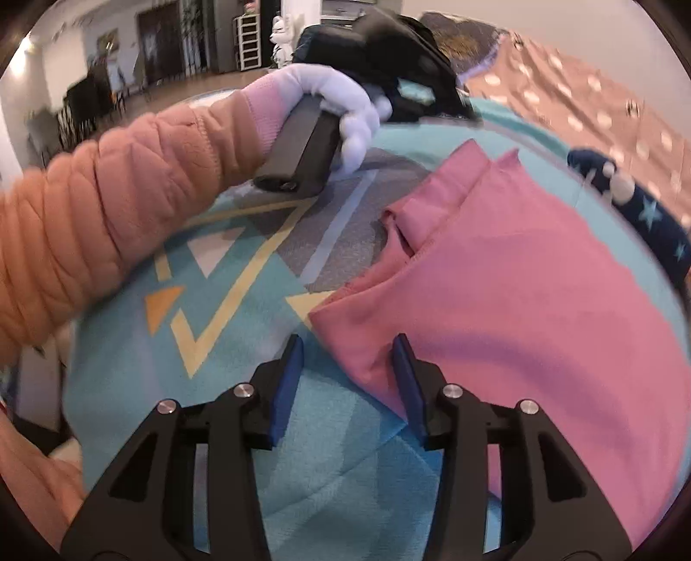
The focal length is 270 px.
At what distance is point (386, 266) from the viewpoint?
150mm

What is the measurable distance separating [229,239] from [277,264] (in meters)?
0.044

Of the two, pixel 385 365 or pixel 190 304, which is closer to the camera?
pixel 385 365

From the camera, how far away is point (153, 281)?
143mm

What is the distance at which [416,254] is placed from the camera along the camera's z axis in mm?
152

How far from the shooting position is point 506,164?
9.98 inches

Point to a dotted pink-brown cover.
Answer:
(605, 108)

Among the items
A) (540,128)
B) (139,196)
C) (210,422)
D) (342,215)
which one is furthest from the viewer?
(540,128)

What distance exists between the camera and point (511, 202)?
0.210 metres

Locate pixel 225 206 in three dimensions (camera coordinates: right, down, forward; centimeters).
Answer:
(-9.7, -5.4, 19.2)

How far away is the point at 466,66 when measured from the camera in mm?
810

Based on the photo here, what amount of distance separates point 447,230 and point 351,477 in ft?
0.508

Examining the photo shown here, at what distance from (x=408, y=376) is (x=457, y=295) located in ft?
0.230

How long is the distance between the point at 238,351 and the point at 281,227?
91 millimetres

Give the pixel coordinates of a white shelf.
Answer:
(247,40)

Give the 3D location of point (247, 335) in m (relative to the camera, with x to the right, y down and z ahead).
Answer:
(-0.050, 0.032, 0.125)

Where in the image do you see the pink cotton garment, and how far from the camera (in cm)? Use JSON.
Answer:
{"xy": [518, 302], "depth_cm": 14.3}

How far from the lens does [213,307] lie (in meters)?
0.134

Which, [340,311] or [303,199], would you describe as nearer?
[340,311]

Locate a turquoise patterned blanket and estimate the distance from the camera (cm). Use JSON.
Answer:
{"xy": [241, 276], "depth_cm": 14.8}

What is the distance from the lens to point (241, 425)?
0.202 ft
